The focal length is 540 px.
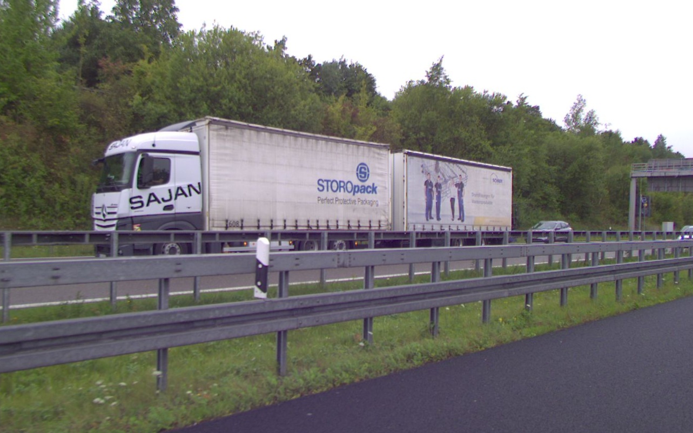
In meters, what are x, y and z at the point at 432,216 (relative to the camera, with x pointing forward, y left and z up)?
(21.92, -3.48, 0.00)

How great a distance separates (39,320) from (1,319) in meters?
0.43

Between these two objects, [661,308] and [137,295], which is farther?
[661,308]

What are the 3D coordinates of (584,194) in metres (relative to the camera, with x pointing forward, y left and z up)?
(60.95, -26.28, 2.33)

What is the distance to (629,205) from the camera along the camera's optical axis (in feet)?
236

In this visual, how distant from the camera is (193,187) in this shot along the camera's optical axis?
14401 mm

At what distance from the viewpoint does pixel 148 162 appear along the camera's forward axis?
51.7 feet

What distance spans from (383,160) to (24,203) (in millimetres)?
16312

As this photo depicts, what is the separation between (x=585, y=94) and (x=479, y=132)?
37.9 m

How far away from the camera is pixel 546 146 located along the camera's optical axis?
57.9 m

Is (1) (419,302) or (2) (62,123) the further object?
(2) (62,123)

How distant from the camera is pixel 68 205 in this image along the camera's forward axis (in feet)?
81.2

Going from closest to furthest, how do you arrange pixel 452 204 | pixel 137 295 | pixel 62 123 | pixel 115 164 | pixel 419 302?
pixel 419 302, pixel 137 295, pixel 115 164, pixel 452 204, pixel 62 123

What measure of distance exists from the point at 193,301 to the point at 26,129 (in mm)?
23517

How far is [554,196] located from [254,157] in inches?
1819

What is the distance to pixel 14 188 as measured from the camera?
78.0ft

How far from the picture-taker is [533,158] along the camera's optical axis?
48.9 meters

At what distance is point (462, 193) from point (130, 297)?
58.9 ft

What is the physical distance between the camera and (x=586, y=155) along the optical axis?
59.3 m

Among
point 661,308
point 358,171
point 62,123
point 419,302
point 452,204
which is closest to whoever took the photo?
point 419,302

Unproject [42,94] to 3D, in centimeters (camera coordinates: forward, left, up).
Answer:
(2731, 1591, 613)

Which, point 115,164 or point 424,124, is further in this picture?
point 424,124

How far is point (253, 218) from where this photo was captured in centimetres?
1580
